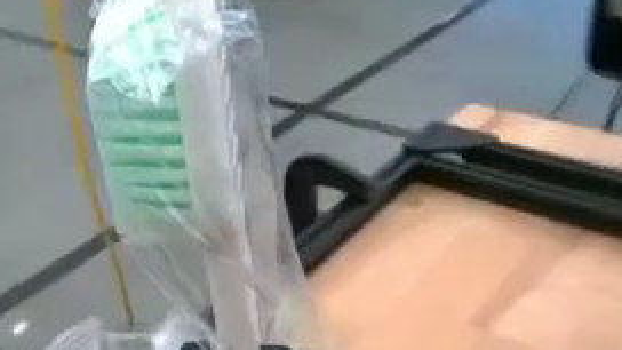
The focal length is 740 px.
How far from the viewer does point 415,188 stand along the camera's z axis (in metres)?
0.640

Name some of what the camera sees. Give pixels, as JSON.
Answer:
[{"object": "green toothbrush", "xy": [161, 99]}]

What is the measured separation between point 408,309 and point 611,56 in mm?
252

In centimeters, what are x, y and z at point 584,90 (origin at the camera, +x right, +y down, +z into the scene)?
(99.2, -30.4, 303.1)

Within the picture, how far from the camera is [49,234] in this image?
2.075 meters

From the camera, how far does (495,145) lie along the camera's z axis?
26.47 inches

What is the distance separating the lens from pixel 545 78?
3.141 meters

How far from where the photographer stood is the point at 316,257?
0.533m

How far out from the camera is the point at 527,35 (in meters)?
3.557

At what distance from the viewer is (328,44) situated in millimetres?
3477

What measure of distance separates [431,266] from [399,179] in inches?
4.05

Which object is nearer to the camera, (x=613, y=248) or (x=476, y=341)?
(x=476, y=341)

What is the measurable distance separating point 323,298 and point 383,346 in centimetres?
5.9

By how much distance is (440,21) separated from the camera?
3740 millimetres

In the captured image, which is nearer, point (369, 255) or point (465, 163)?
point (369, 255)

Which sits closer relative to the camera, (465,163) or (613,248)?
(613,248)

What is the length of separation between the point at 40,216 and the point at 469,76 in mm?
1811

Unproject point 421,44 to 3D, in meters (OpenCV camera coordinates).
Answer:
(0.463, -0.564, 3.468)
